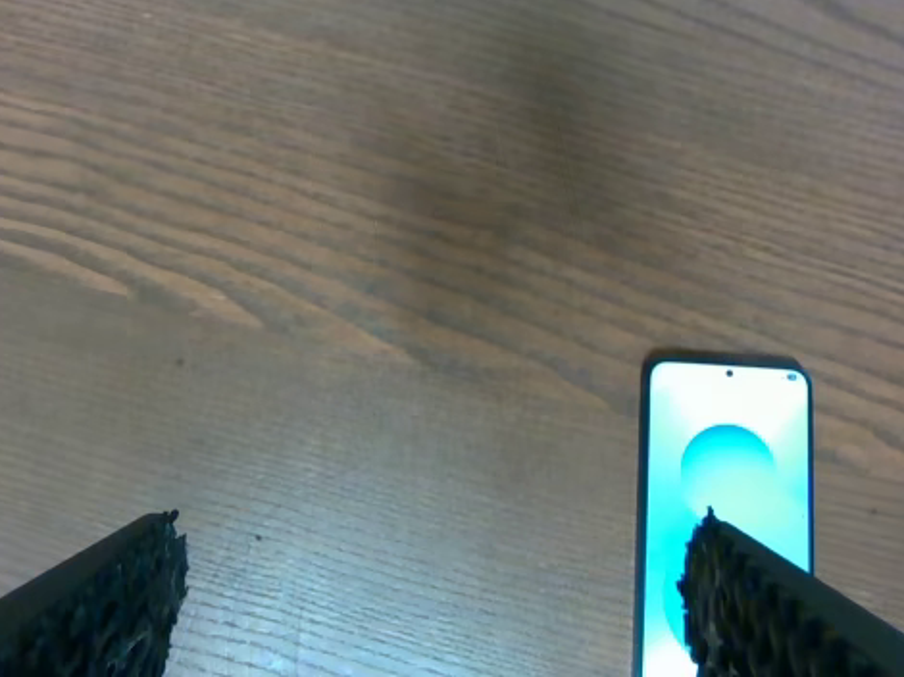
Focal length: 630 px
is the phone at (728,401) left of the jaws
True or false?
false
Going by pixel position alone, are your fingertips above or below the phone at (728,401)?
below
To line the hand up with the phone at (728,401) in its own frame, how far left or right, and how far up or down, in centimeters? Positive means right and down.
(13.1, 8.0)
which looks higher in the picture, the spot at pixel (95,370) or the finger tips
the spot at pixel (95,370)
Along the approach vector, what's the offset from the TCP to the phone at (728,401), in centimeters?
16.9
